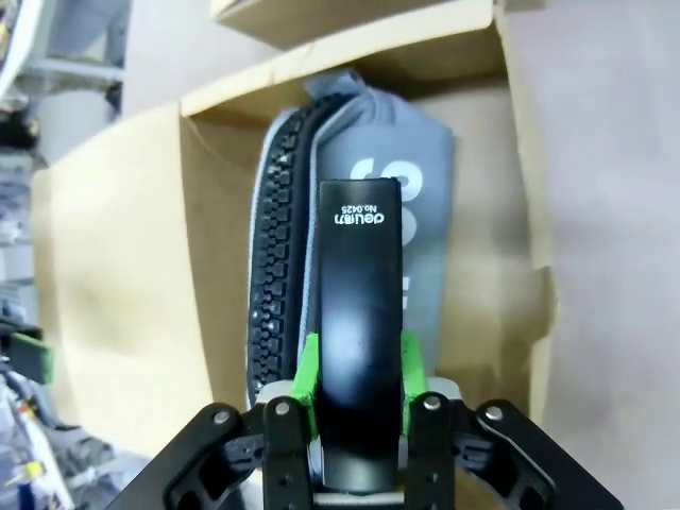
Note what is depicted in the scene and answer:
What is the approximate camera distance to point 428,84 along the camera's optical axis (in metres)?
0.21

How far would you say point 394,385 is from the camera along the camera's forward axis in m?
0.12

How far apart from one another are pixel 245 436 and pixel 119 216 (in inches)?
7.74

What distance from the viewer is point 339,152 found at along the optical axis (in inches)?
7.04

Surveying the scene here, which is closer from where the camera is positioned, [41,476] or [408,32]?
[408,32]

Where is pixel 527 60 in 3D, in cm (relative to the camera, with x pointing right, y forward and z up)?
(10.8, 18.5, 11.8)

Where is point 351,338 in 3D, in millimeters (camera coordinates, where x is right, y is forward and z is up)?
(3, 117, -23)

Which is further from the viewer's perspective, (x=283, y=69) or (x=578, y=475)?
(x=283, y=69)

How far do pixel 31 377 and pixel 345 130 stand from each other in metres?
0.22

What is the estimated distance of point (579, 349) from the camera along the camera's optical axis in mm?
192

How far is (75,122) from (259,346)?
2.90 m

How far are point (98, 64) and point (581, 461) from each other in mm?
1618

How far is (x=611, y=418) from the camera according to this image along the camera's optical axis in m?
0.18

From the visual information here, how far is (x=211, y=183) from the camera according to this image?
224mm

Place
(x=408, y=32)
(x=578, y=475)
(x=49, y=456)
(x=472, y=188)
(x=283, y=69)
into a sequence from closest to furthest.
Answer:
1. (x=578, y=475)
2. (x=408, y=32)
3. (x=283, y=69)
4. (x=472, y=188)
5. (x=49, y=456)

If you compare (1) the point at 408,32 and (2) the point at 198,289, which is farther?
(2) the point at 198,289

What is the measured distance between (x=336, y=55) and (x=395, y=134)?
0.05 m

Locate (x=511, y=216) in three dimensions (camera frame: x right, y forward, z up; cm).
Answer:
(9.7, 20.5, 2.7)

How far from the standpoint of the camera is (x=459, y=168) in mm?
217

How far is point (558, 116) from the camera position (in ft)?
0.60

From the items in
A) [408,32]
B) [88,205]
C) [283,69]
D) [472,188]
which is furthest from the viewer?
[88,205]

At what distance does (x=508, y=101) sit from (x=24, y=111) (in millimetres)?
3826

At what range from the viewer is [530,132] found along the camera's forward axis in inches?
5.14
